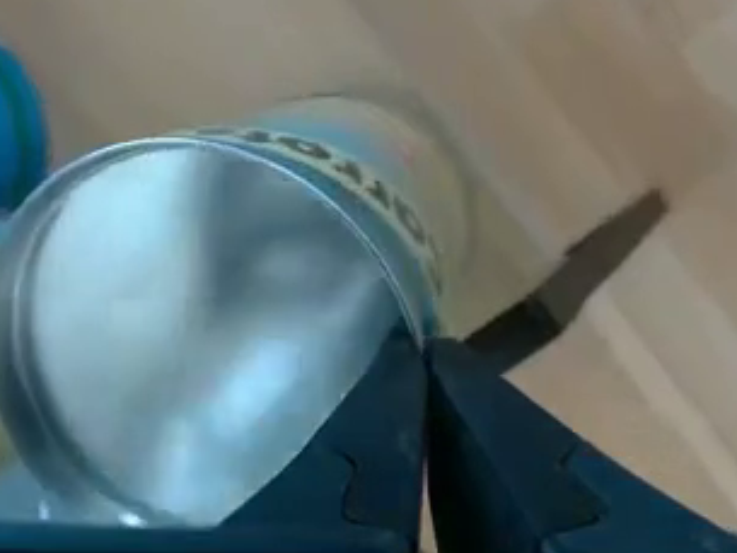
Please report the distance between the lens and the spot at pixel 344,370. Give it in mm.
118
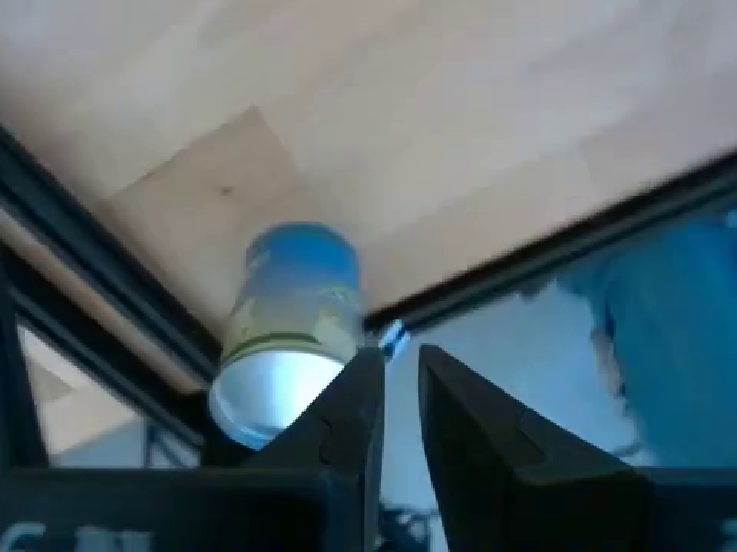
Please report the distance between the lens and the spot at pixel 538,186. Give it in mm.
268
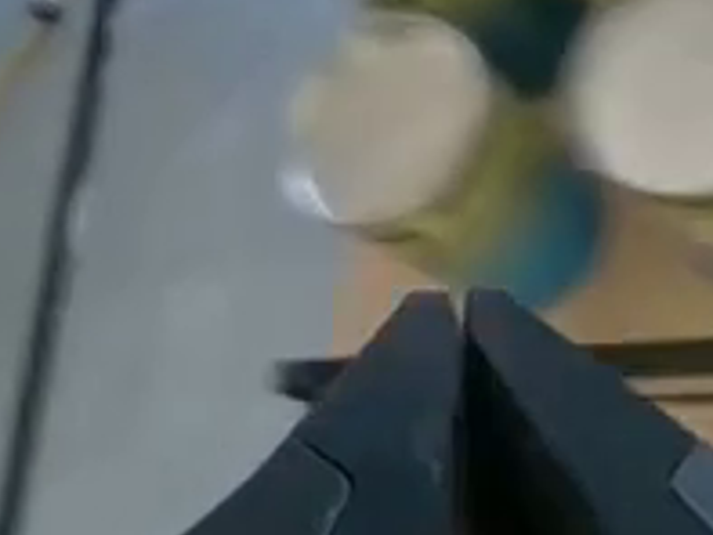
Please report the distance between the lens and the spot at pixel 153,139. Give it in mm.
2021
